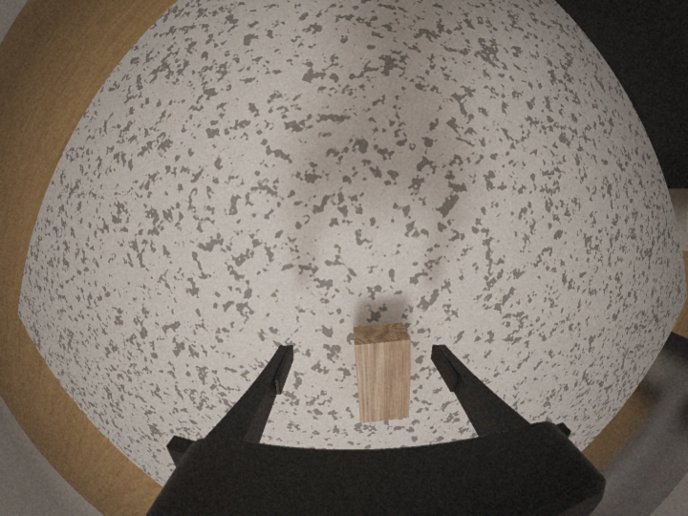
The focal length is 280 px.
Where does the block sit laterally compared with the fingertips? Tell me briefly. Looks like 1.3 centimeters right.
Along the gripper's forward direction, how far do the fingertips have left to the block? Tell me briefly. Around 1.5 centimeters forward.
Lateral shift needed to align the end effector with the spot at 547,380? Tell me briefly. About 17.9 centimeters right, I think.
